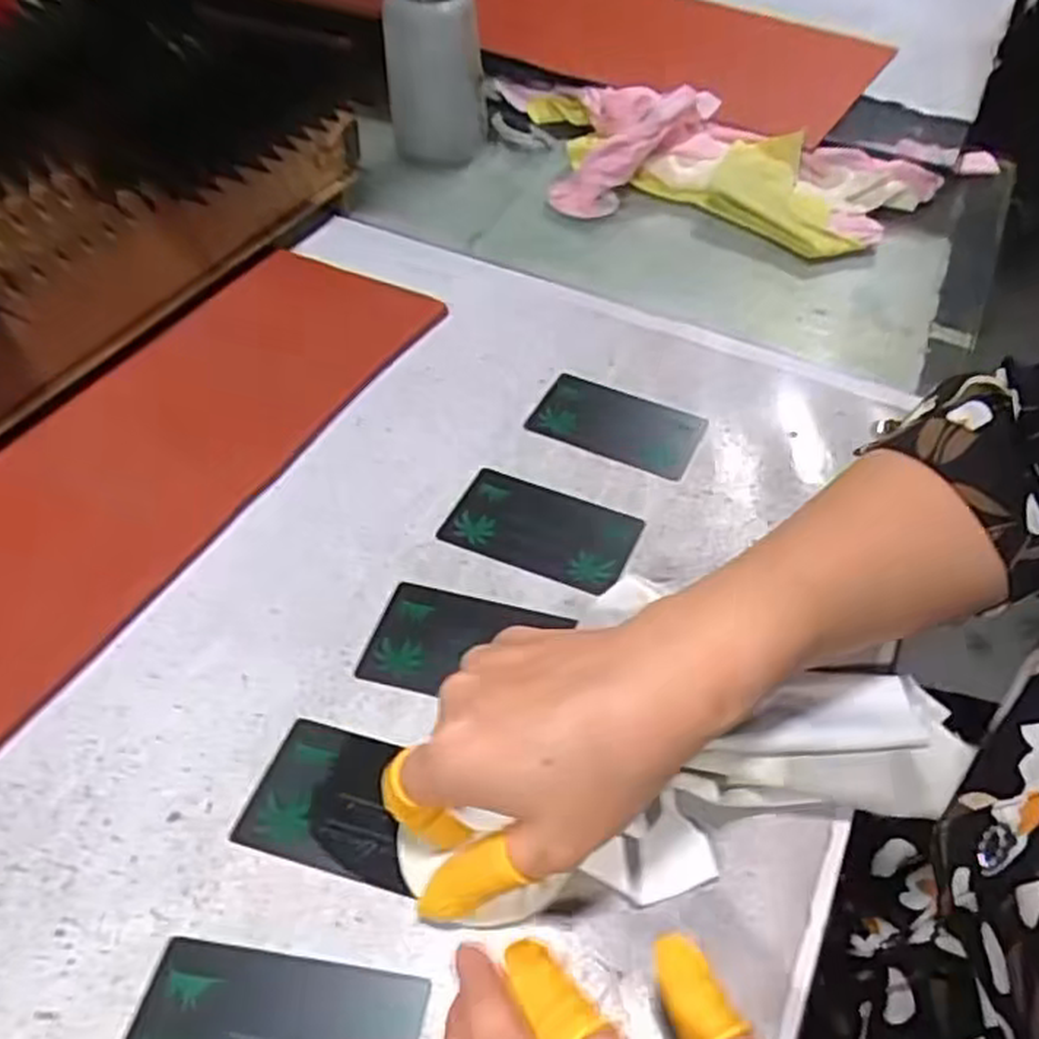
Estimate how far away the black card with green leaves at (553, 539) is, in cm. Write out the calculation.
Edges: (457, 502), (627, 562)
Physical size ≈ 8.4 cm
Size in the image = √((627 − 457)² + (562 − 502)²) = 180 px
Focal length ≈ 840 px
Depth = focal length × physical size ÷ size in the image = 840 × 8.4 ÷ 180 = 39.2 cm
